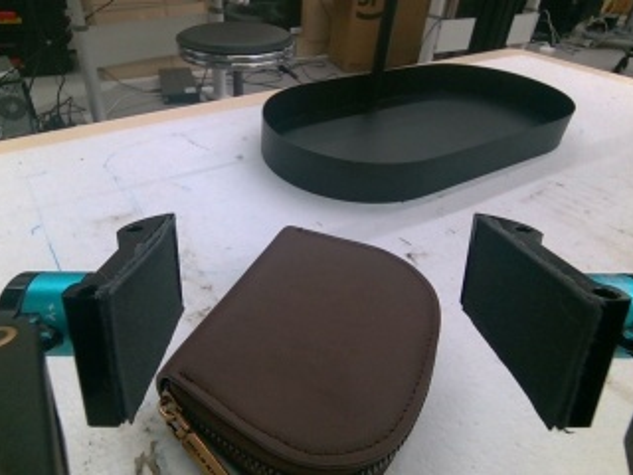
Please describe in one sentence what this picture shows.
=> A two-jawed gripper is positioned around a brown zippered case on a white, marked tabletop, with a dark oval tray behind it and a cluttered room in the background.
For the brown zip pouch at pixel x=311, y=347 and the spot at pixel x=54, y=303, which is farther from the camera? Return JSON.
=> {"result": "brown zip pouch at pixel x=311, y=347"}
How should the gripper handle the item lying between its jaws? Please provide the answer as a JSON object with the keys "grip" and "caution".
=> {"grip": "Close the jaws gently on the opposite sides of the item and lift it steadily.", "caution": "Avoid catching the zipper pull or squeezing hard enough to mark the surface."}
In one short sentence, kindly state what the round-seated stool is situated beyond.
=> The stool stands behind the table.
